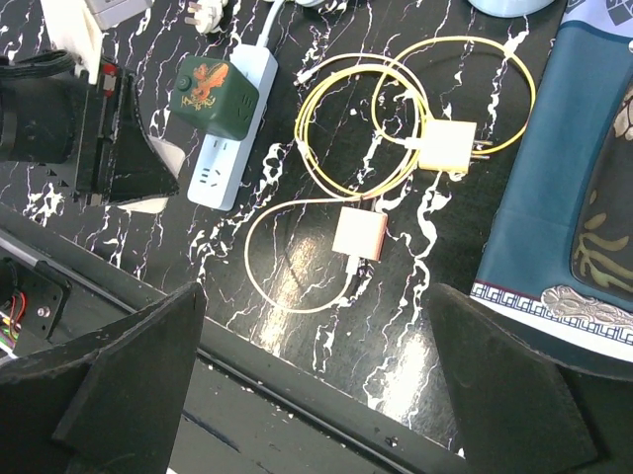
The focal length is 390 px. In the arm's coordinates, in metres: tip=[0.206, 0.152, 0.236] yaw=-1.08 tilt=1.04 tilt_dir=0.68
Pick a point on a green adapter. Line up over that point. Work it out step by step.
Green adapter: at (214, 98)
Spot straight below the gripper: (394, 294)
Offset right in the picture: about -0.138 m
Offset up in the picture: about 0.171 m
Picture right, in the arm's axes = (cos(yaw), sin(yaw)) = (cos(-1.08), sin(-1.08)) = (0.471, -0.882)
Picture up, in the arm's axes = (-sin(yaw), cos(yaw)) = (0.882, 0.471)
Move = offset right * picture right + offset up * picture up = -0.138 * (0.471, -0.882) + 0.171 * (0.882, 0.471) = (0.086, 0.202) m
Target = tip + move = (0.206, 0.152) + (0.086, 0.202) = (0.292, 0.354) m
Length of the move = sqrt(0.086^2 + 0.202^2) = 0.220 m
Lined up to begin with (within 0.02 m)? 0.220 >= 0.02, so no
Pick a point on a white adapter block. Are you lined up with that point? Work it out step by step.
White adapter block: at (223, 158)
Spot straight below the gripper: (394, 294)
Offset right in the picture: about -0.165 m
Offset up in the picture: about 0.140 m
Picture right, in the arm's axes = (cos(yaw), sin(yaw)) = (cos(-1.08), sin(-1.08)) = (0.471, -0.882)
Picture up, in the arm's axes = (-sin(yaw), cos(yaw)) = (0.882, 0.471)
Move = offset right * picture right + offset up * picture up = -0.165 * (0.471, -0.882) + 0.140 * (0.882, 0.471) = (0.046, 0.211) m
Target = tip + move = (0.206, 0.152) + (0.046, 0.211) = (0.252, 0.363) m
Length of the move = sqrt(0.046^2 + 0.211^2) = 0.216 m
Lined up (within 0.02 m)? 0.216 >= 0.02, so no
